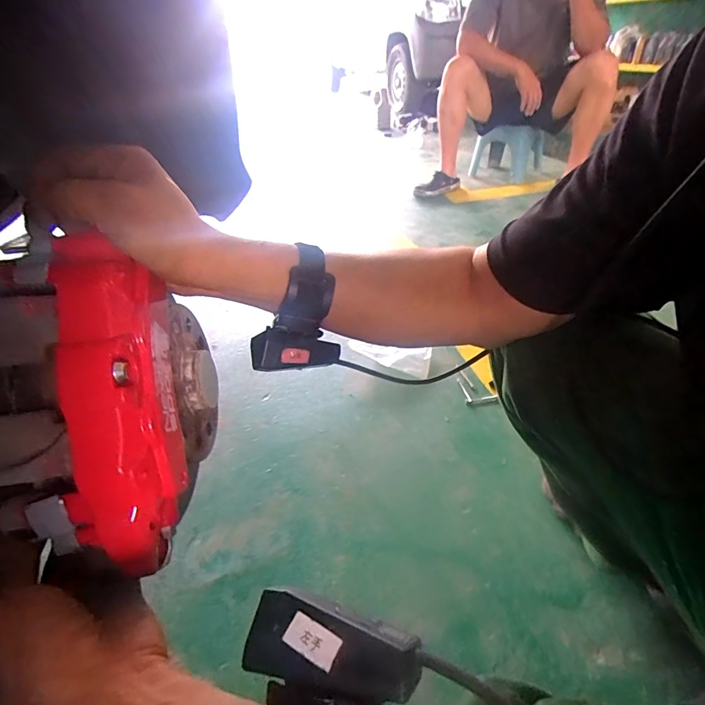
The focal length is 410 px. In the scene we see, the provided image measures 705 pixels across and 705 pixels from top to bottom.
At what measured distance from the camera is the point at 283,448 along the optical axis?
0.729 m

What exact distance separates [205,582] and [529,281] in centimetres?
55.5

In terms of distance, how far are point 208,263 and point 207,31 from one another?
0.560ft

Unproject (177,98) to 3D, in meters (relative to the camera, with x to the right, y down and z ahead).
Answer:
(-0.168, -0.243, 0.391)

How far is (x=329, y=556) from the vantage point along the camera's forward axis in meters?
0.569

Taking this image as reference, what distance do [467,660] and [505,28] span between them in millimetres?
1867

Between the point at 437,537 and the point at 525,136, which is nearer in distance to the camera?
the point at 437,537

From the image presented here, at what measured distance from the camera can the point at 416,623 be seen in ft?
1.638

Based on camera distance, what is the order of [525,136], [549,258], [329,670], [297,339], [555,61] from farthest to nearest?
[525,136] → [555,61] → [297,339] → [549,258] → [329,670]

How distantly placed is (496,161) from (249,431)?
6.063ft

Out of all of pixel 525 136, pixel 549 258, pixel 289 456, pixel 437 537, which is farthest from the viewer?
pixel 525 136

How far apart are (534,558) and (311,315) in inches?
18.91

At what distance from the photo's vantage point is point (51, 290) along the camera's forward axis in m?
0.247

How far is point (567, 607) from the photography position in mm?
510

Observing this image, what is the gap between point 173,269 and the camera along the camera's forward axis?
0.889ft

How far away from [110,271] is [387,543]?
1.629 feet

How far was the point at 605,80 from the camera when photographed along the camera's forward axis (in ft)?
4.676

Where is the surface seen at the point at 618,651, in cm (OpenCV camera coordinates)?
(30.6, 34.4, 47.1)

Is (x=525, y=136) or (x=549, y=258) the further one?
(x=525, y=136)

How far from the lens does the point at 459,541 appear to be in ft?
1.893

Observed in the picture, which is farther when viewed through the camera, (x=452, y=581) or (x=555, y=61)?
(x=555, y=61)

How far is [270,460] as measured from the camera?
0.711 metres

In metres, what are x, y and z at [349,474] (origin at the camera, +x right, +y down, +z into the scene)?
(-0.005, 0.198, 0.665)
